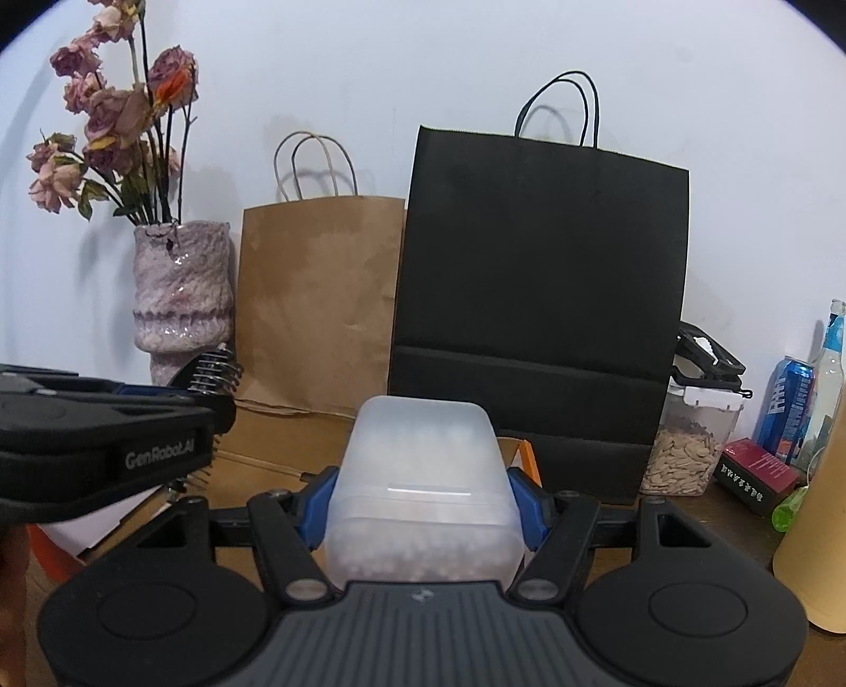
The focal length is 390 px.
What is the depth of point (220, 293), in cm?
40.2
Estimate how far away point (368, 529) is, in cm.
9.9
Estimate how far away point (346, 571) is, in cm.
9.9
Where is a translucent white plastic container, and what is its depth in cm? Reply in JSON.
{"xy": [421, 507], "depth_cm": 10.5}
